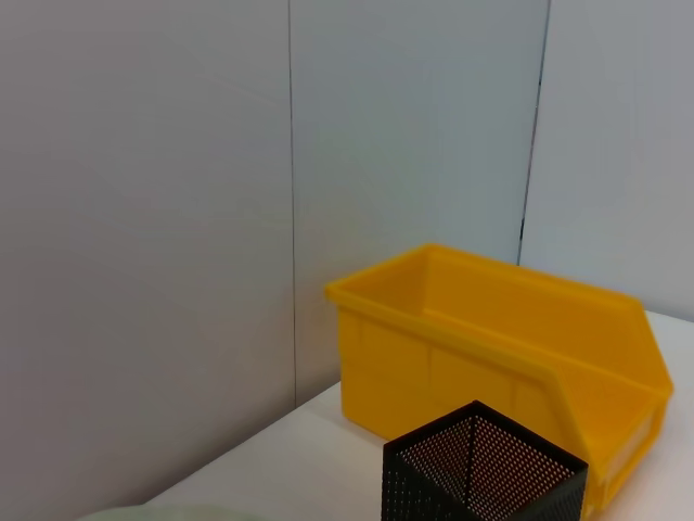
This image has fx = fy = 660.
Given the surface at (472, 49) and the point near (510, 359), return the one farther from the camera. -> The surface at (472, 49) is further away.
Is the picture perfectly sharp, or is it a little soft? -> It is a little soft, with slightly blurred edges on some things.
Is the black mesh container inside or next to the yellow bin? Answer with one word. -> Next
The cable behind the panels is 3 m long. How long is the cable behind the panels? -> The cable behind the panels is 3 m long.
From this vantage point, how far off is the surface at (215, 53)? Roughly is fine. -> Roughly 42cm.
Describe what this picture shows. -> A yellow plastic bin and a black mesh container stand on a white surface in front of pale panels, with part of a pale rounded object at the bottom edge.
